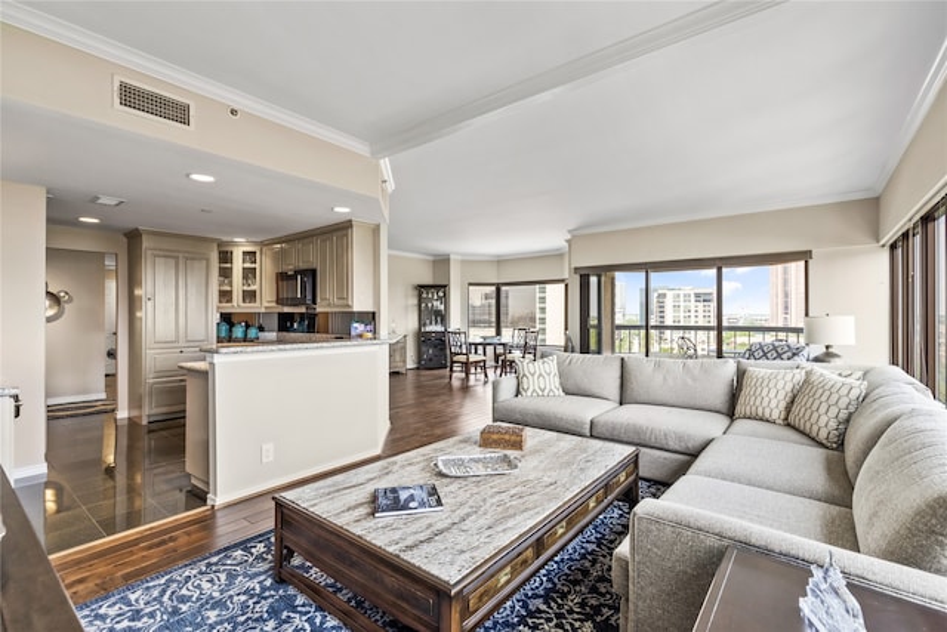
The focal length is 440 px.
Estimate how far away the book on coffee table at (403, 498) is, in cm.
178.4
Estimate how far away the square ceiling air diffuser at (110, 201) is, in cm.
369.9
